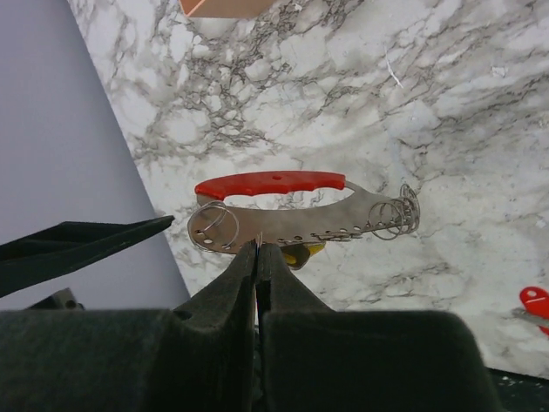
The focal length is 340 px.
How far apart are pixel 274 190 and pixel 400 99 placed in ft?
0.522

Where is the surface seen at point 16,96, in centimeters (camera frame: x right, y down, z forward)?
(-44.6, -19.0, 58.8)

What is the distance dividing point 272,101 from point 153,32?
0.774 ft

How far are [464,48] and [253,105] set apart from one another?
23.5 cm

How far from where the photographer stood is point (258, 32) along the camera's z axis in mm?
377

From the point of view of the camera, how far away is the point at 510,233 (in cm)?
28.4

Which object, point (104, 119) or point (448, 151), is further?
point (104, 119)

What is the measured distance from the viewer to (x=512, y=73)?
0.808 ft

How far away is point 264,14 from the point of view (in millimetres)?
364

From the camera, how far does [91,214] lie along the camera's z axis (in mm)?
645

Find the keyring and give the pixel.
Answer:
[292, 226]

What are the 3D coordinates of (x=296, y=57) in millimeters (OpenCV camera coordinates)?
(23, -156, 357)

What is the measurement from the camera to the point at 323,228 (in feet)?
0.640

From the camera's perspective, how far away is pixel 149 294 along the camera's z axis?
0.705 m

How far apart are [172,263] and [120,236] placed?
2.050ft

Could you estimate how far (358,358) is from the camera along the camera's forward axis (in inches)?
1.23

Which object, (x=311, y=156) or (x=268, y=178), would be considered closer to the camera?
(x=268, y=178)

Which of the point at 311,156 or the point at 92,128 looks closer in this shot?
the point at 311,156
